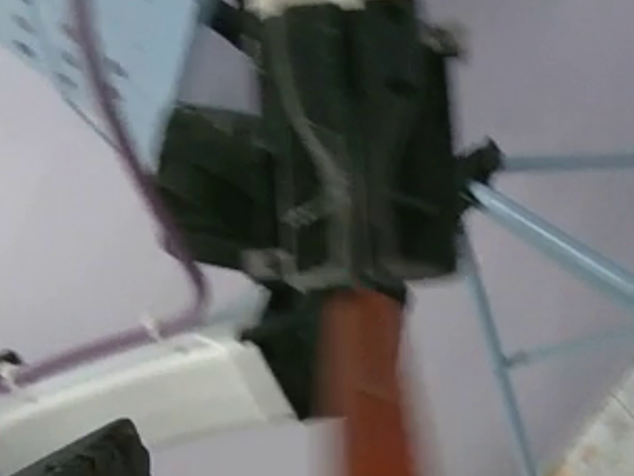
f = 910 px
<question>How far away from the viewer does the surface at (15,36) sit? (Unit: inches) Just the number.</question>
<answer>31.0</answer>
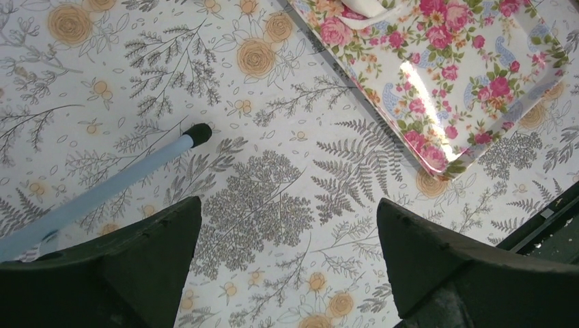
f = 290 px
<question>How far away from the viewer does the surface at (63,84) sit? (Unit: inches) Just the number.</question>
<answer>11.2</answer>
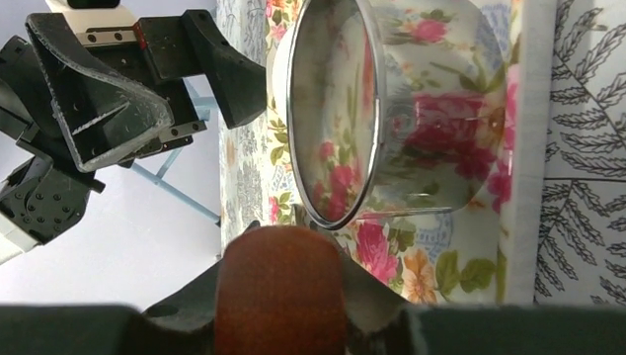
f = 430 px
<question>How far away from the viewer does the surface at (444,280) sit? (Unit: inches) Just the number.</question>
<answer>5.1</answer>
